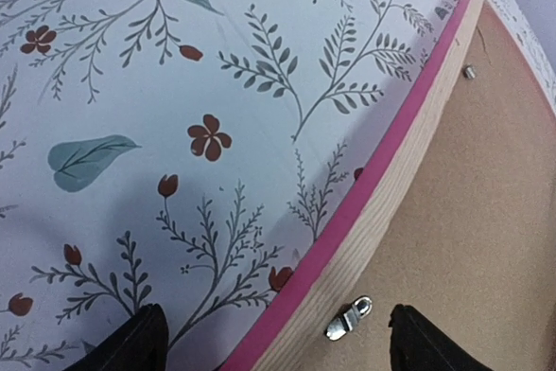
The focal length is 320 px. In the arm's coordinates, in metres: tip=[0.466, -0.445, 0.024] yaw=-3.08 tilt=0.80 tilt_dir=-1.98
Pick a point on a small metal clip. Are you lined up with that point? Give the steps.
Small metal clip: pixel (343, 323)
Where the gripper would land, going straight down: (257, 314)
Error right in the image ~ 0.032 m
Error up in the image ~ -0.006 m
Image right, in the arm's axes = (cos(yaw), sin(yaw)) = (cos(-3.08), sin(-3.08)) = (-0.998, -0.062)
Image up, in the arm's axes = (-sin(yaw), cos(yaw)) = (0.062, -0.998)
Move = error right * image right + error up * image up = 0.032 * (-0.998, -0.062) + (-0.006) * (0.062, -0.998) = (-0.032, 0.004) m
Goal = tip + move = (0.466, -0.445) + (-0.032, 0.004) = (0.434, -0.441) m
Distance to move = sqrt((-0.032)**2 + 0.004**2) = 0.032 m
Lined up (within 0.02 m)? 0.032 >= 0.02, so no
